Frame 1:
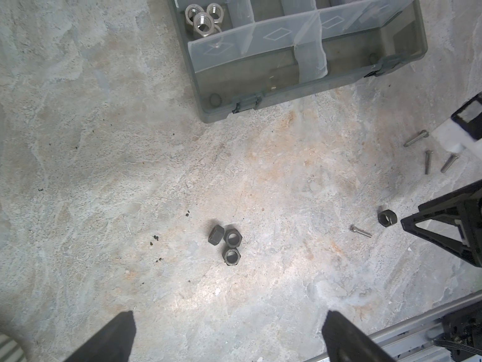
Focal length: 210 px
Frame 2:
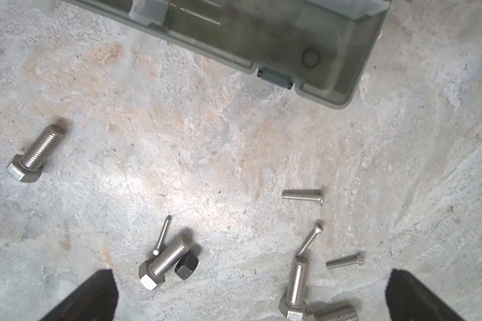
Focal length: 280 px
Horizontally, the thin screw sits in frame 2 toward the left.
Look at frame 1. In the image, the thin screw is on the right.
